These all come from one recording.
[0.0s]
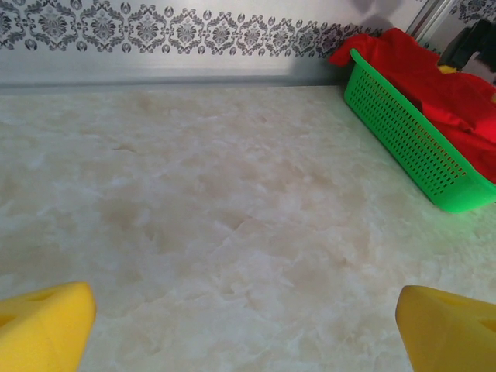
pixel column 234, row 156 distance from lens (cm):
43
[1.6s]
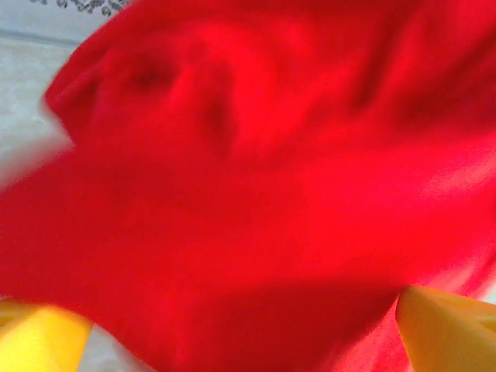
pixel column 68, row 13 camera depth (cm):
45
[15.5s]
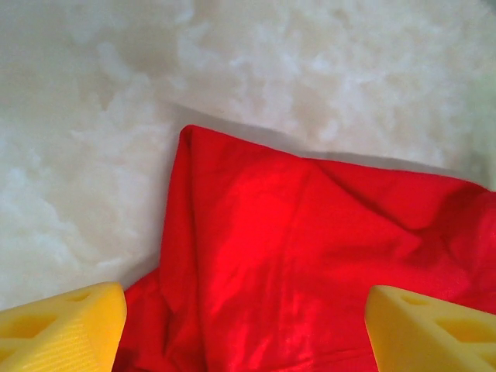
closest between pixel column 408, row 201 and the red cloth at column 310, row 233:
red cloth at column 310, row 233
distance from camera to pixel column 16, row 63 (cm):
16
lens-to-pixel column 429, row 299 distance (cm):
8
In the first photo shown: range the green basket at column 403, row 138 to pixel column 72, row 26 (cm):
52
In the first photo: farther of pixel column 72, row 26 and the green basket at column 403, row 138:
green basket at column 403, row 138
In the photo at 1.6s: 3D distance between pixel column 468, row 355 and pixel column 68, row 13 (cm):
58
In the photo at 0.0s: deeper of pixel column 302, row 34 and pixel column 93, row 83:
pixel column 302, row 34
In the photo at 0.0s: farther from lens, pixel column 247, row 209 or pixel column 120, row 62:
pixel column 120, row 62
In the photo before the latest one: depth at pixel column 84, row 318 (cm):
9
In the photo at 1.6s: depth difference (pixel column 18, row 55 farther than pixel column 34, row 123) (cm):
6
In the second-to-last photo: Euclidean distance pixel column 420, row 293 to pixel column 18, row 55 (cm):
53
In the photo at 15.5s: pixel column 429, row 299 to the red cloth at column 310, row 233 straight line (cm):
14
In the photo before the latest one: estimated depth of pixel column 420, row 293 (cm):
8
